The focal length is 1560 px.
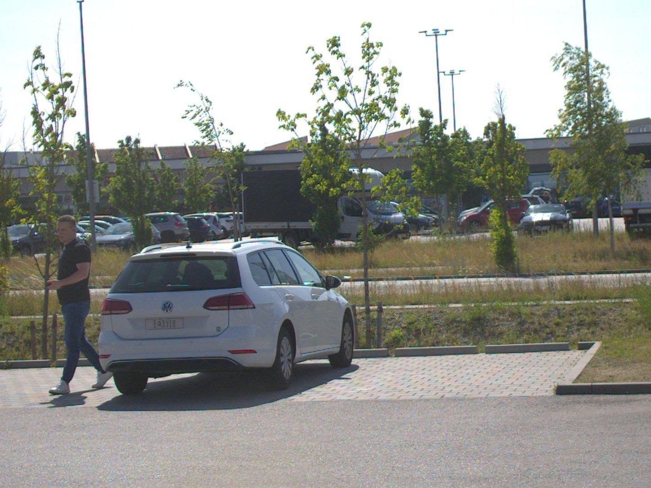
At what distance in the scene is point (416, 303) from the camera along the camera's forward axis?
27.7 meters

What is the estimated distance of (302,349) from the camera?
1531 centimetres

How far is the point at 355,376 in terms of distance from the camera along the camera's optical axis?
16526mm

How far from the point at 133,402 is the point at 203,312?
3.76 feet

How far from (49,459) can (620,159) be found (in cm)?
4259

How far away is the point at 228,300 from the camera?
14439mm

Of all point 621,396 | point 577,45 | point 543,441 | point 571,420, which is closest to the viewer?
point 543,441

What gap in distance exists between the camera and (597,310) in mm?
26274

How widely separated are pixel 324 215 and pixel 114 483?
166 ft

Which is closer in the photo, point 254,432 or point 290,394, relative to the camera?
point 254,432

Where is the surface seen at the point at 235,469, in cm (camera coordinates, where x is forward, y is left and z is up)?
(984, 57, -141)

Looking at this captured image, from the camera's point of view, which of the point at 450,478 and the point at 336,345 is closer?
the point at 450,478

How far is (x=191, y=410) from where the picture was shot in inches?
540

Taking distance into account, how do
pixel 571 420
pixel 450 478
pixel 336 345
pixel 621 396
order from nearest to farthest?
pixel 450 478 < pixel 571 420 < pixel 621 396 < pixel 336 345

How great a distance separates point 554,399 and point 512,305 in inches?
540

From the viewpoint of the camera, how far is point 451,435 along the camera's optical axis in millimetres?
11145

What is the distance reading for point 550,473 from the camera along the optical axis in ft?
30.6

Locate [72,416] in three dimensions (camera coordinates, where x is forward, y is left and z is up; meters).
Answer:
(13.55, 2.19, -1.48)

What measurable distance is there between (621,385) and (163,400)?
427cm

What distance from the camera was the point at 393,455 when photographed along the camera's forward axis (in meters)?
10.3

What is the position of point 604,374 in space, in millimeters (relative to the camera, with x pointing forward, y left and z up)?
(14782, -2652, -1236)

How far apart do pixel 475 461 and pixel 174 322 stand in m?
5.36

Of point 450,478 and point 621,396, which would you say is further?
point 621,396
